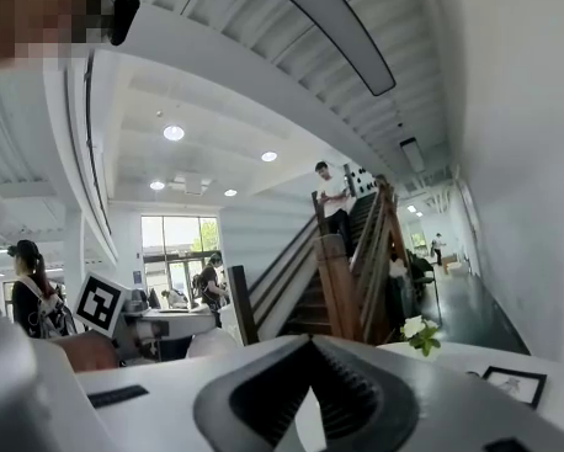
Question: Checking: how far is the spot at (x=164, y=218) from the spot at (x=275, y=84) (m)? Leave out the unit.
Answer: 8.141

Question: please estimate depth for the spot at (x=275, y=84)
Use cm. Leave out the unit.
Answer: 129.4

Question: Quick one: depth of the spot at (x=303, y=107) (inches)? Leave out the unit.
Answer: 60.3

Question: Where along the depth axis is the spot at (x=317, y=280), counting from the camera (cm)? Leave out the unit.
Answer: 292.3

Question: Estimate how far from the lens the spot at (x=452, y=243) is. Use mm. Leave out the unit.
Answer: 3580

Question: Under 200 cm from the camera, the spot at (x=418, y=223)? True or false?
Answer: False

